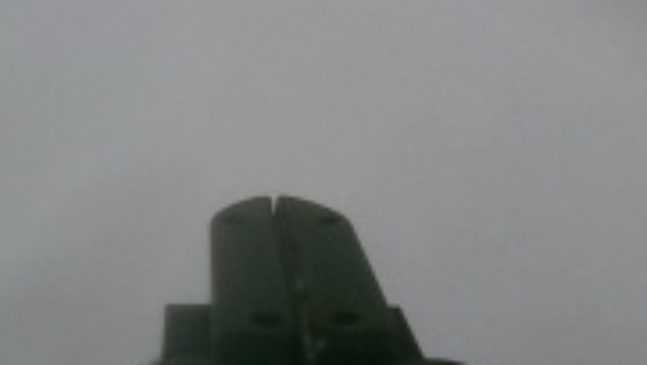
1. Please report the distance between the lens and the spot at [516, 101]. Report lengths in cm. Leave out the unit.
17.4
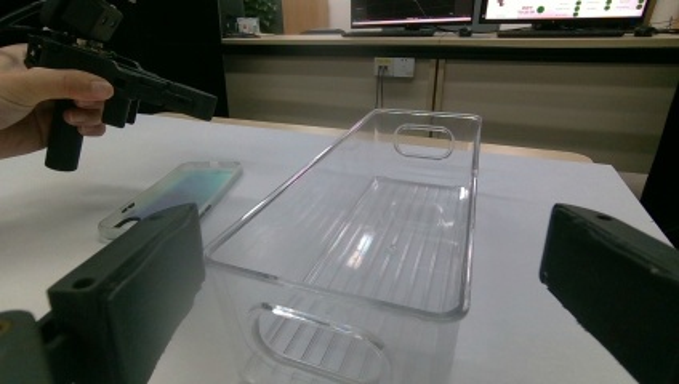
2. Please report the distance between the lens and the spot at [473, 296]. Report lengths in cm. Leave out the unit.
21.3
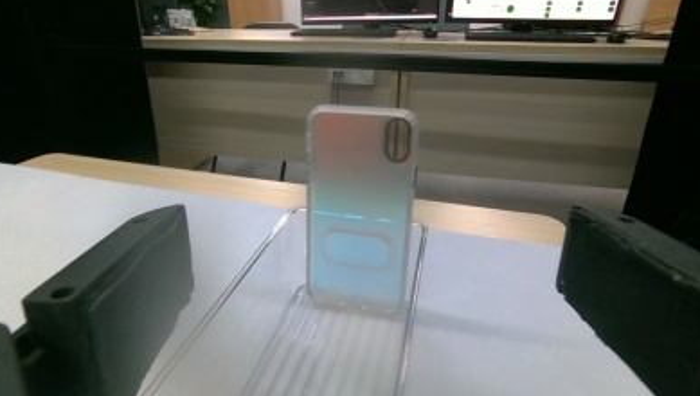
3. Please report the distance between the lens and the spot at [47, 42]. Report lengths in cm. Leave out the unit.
119.5
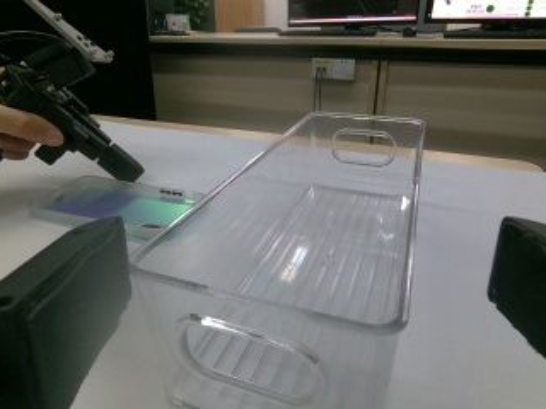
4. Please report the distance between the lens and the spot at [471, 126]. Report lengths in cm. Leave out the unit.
141.8
